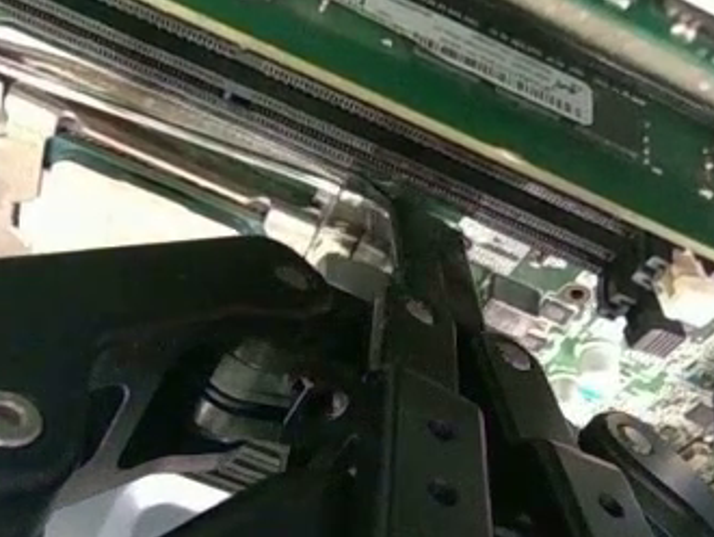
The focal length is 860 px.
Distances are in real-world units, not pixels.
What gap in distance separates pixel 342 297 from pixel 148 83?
0.050 meters

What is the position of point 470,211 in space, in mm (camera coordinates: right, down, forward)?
(21, -10, 156)

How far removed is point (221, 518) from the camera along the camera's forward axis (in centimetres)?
7.6

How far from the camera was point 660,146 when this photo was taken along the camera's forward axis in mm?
118

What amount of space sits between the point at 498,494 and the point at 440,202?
0.065m

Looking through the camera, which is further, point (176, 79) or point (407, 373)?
point (176, 79)

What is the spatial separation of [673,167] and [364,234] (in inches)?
2.36

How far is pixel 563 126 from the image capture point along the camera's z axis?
0.365ft

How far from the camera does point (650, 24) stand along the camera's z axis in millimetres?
49

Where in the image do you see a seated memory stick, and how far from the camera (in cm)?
[422, 27], 11.2 cm

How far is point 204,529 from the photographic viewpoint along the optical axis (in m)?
0.074

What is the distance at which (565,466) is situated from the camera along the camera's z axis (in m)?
0.096

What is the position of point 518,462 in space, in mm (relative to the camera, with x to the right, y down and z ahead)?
(19, 23, 103)

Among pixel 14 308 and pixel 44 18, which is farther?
pixel 44 18

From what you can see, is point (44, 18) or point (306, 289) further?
point (44, 18)

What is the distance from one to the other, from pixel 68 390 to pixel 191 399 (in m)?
0.031

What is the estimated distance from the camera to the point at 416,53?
109 mm

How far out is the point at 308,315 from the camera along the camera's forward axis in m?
0.113
